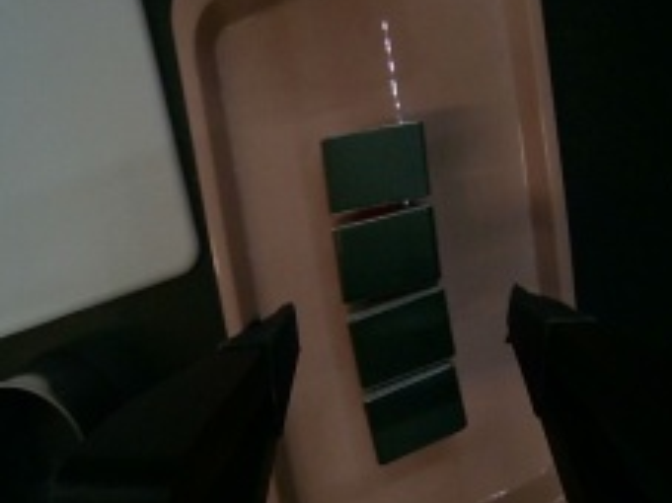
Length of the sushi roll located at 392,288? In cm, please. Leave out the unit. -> 3.8
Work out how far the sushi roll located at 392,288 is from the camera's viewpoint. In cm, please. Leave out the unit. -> 17.6
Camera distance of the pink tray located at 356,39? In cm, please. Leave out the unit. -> 20.2
